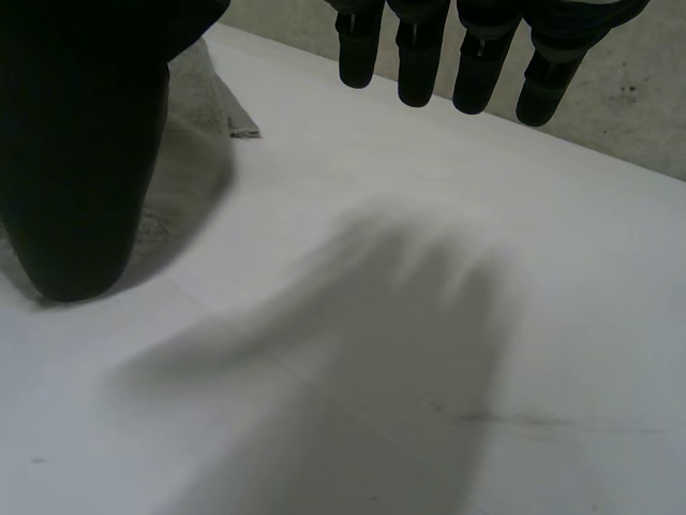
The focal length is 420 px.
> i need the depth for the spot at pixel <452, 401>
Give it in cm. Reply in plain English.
Seen from the camera, the spot at pixel <452, 401> lies at a depth of 14.6 cm.
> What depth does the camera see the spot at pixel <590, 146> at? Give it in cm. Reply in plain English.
From the viewpoint of this photo, the spot at pixel <590, 146> is 53.7 cm away.
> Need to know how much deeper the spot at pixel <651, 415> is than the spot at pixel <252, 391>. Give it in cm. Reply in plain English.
Along the depth axis, the spot at pixel <651, 415> lies beyond the spot at pixel <252, 391> by 2.2 cm.
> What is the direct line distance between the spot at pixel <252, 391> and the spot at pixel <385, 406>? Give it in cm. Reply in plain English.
A straight line from the spot at pixel <252, 391> to the spot at pixel <385, 406> would be 4.4 cm long.
